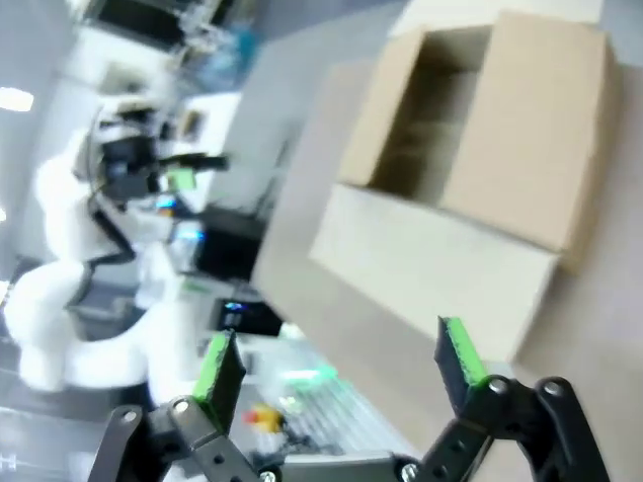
Prompt: If I drew a straight line from the point at (559,50) to the point at (266,109), how long would it be (centimetres)? A rough figure will do. Answer in a sentence.
Response: The distance from the point at (559,50) to the point at (266,109) is 302 cm.

Prompt: How long would a straight line from the point at (144,179) to the point at (521,197) be (centimetres)? A rough figure will do. Answer in a sentence.
Response: The distance of the point at (144,179) from the point at (521,197) is about 44 cm.

Prompt: Find the distance between the point at (521,197) and the camera. Give it in centimetres. A rough figure will do. Answer in a sentence.
Response: Relative to the camera, the point at (521,197) sits at a depth of 31 cm.

Prompt: What's the distance to the point at (401,146) from the camera position (centimetres)? A rough figure will do. Answer in a sentence.
Response: Relative to the camera, the point at (401,146) sits at a depth of 60 cm.

Prompt: Give the depth of the point at (311,365) relative to the camera. Give it in centimetres. A rough figure will do. Answer in a sentence.
Response: The point at (311,365) has a depth from the camera of 85 cm.

Prompt: Find the distance between the point at (353,278) and the camera. Give it in centimetres. A rough figure will do. Answer in a sentence.
Response: The z-distance from the camera to the point at (353,278) is 48 cm.

Prompt: what depth is the point at (559,50) at
Give it in centimetres. A rough figure will do. Tell me briefly.
Response: The point at (559,50) sits 28 cm from the camera.

Prompt: What margin of depth does the point at (266,109) have over the point at (144,179) (centimetres)? A rough figure will do. Answer in a sentence.
Response: Seen from the camera, the point at (266,109) lies further off than the point at (144,179) by about 262 cm.

